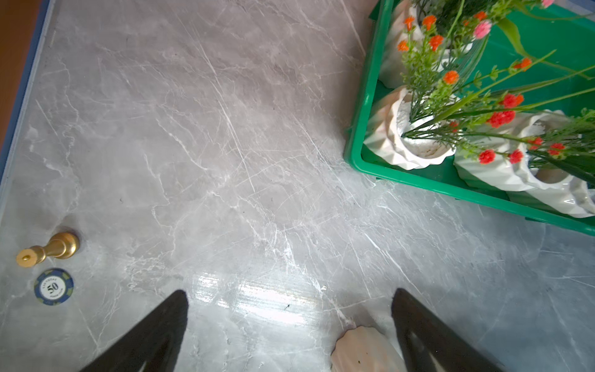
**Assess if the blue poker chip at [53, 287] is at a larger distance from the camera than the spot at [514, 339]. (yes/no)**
no

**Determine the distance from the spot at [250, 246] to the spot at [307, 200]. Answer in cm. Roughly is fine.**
9

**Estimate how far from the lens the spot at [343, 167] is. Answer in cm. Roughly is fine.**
29

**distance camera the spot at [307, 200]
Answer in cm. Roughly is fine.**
28

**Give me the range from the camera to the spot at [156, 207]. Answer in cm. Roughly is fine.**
26

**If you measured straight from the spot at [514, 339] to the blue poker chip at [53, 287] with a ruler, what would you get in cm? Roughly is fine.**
65

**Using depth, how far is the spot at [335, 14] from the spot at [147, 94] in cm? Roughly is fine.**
26

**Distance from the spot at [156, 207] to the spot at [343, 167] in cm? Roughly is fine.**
25

